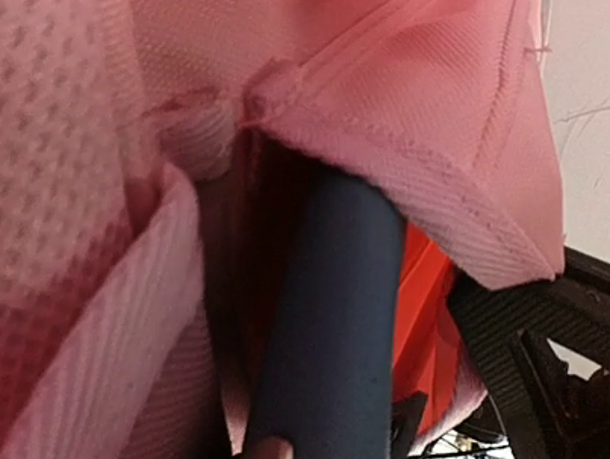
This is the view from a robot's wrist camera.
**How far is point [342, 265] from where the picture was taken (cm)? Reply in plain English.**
From where the picture was taken, point [342, 265] is about 6.8 centimeters away.

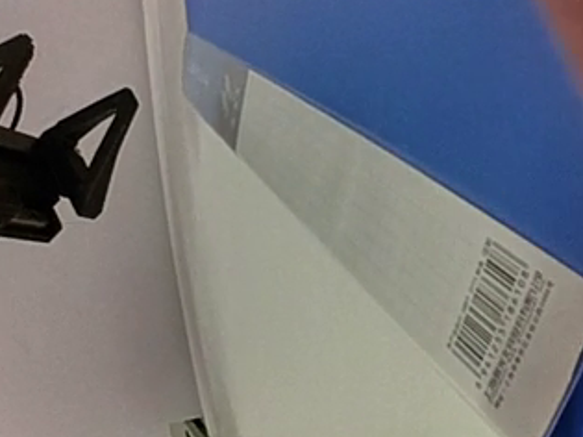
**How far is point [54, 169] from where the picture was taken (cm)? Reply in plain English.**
From where the picture was taken, point [54, 169] is about 38.8 centimeters away.

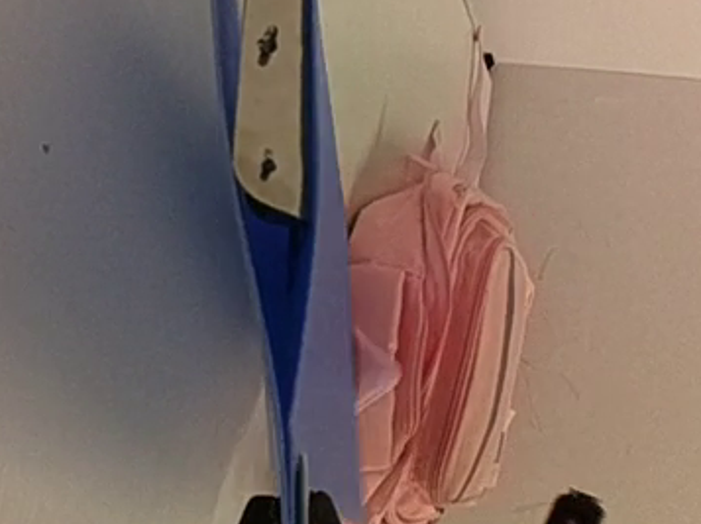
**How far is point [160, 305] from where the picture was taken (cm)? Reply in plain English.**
From where the picture was taken, point [160, 305] is about 28.5 centimeters away.

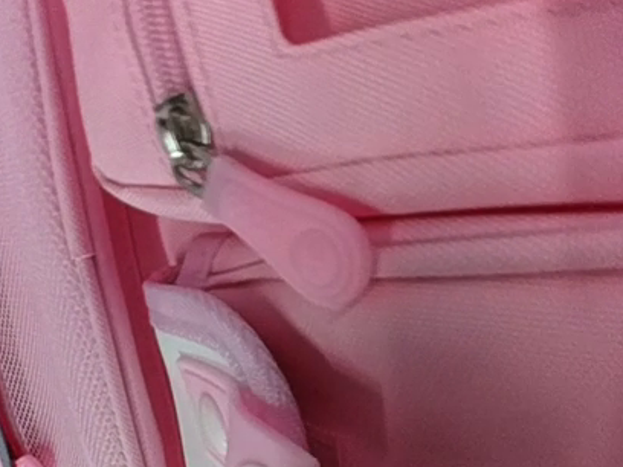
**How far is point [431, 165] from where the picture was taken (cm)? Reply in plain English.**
From where the picture was taken, point [431, 165] is about 6.6 centimeters away.

